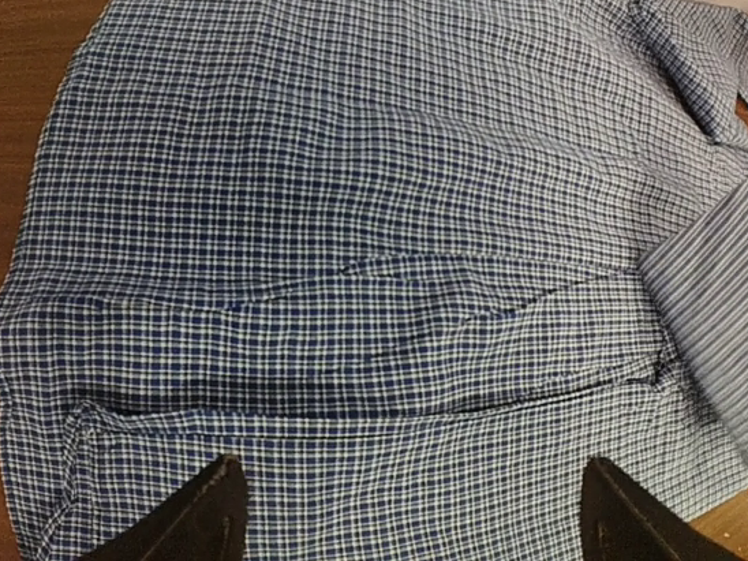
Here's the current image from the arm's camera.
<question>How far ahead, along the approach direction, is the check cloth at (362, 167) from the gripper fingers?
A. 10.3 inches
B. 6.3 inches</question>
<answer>B</answer>
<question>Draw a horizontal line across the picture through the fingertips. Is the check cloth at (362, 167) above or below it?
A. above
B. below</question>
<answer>A</answer>
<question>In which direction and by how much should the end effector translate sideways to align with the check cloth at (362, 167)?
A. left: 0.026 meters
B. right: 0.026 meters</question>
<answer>A</answer>
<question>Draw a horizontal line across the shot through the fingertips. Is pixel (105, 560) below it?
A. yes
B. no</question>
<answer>A</answer>
